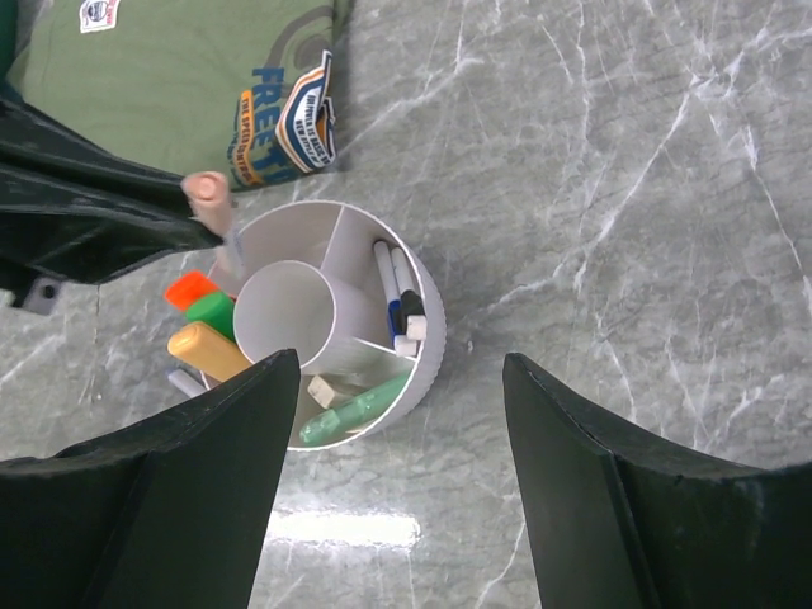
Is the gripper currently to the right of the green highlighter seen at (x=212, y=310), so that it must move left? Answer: Yes.
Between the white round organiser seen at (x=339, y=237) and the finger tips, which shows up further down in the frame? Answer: The finger tips.
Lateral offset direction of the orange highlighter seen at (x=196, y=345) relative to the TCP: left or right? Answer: left
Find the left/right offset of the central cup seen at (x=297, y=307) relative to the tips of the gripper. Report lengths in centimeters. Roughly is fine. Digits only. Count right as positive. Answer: -7
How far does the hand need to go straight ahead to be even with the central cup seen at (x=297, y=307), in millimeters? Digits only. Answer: 127
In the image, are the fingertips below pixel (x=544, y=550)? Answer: No.
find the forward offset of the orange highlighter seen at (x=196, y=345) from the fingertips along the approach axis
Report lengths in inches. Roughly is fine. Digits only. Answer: 3
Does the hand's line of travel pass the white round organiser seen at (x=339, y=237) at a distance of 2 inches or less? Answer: No.
